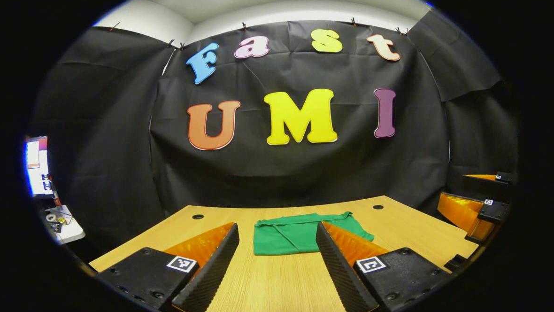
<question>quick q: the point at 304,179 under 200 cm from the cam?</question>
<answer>yes</answer>
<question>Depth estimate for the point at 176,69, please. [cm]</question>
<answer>around 73.6 cm</answer>
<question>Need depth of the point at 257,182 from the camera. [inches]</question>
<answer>around 29.2 in</answer>
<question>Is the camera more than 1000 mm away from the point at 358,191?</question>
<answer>no</answer>
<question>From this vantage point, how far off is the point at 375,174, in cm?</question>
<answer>around 71.2 cm</answer>
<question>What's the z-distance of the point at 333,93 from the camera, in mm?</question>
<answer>around 681 mm</answer>
